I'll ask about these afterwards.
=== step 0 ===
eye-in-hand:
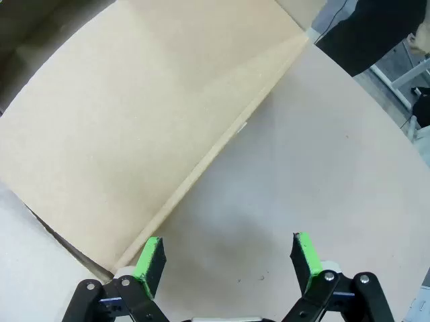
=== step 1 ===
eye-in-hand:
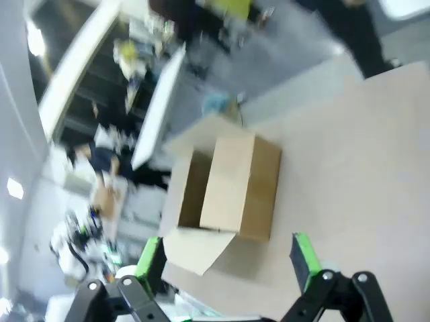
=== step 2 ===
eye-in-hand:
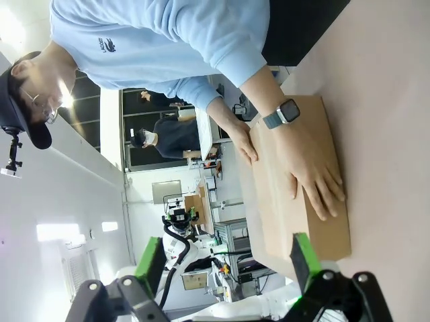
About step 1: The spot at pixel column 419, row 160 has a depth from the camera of 31.4 cm.
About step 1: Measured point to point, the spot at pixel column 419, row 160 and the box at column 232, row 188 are 42.4 cm apart.
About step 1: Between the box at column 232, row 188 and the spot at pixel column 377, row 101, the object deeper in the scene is the box at column 232, row 188.
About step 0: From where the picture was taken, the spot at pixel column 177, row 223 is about 24.3 cm away.
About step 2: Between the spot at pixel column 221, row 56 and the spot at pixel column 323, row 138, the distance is 25.6 cm.
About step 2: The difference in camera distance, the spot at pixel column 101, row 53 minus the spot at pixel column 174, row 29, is 13.2 cm.
